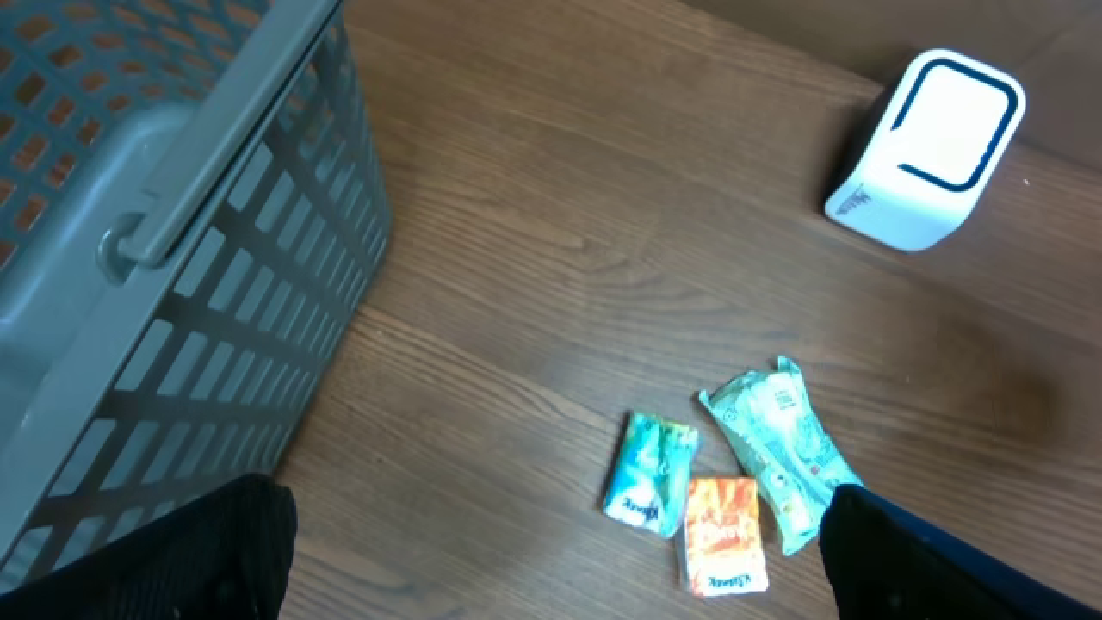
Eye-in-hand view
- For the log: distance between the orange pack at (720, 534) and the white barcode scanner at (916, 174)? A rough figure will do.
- 0.30 m
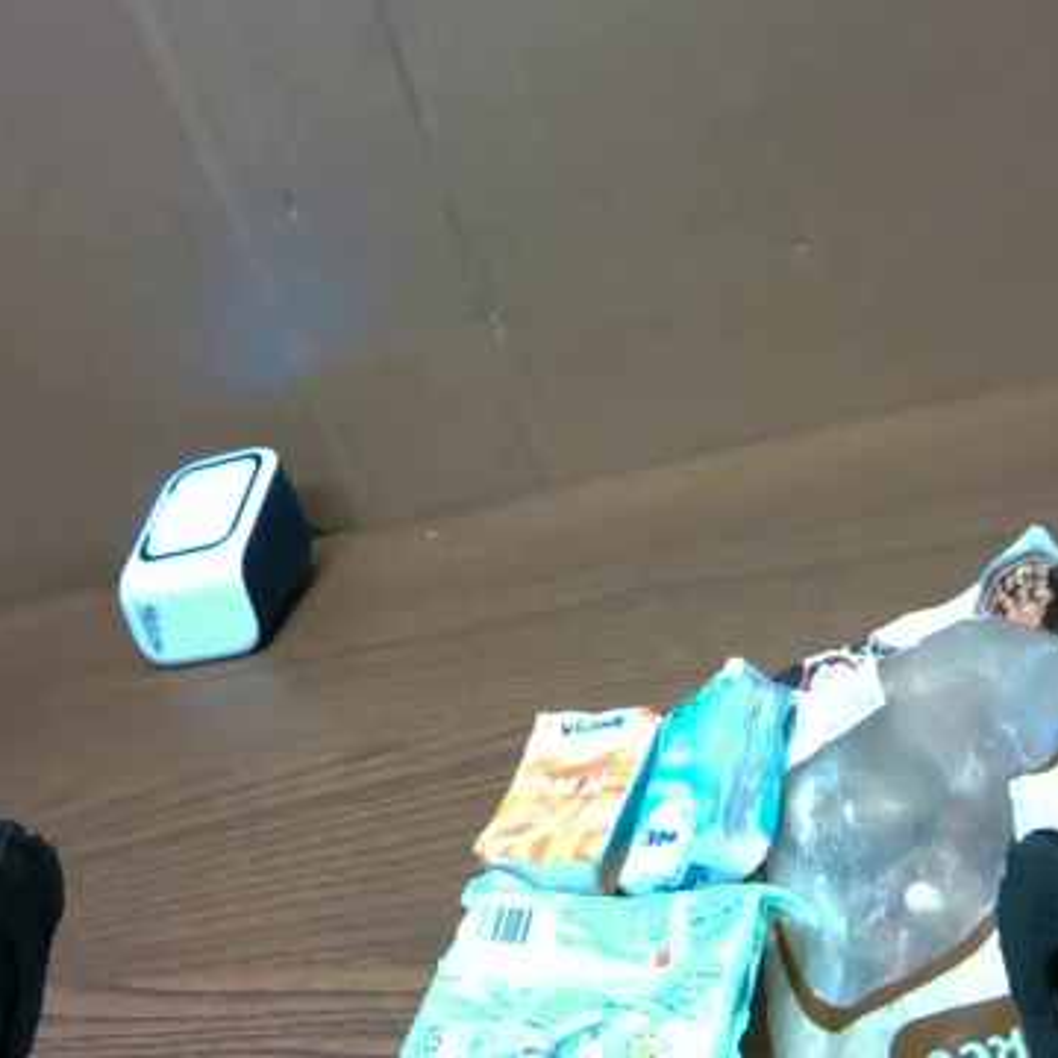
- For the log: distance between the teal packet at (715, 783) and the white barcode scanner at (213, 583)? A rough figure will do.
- 0.35 m
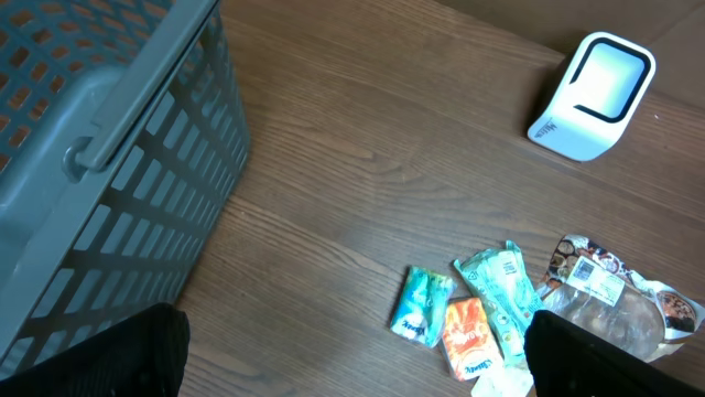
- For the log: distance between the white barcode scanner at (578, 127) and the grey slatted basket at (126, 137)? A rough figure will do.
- 0.45 m
